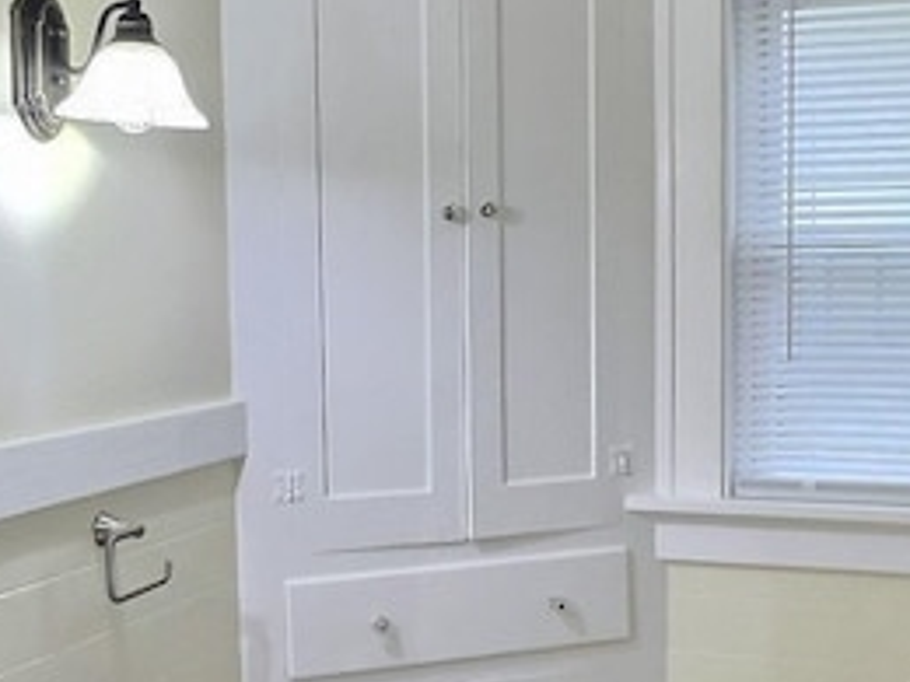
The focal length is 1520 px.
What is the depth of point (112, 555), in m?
2.26
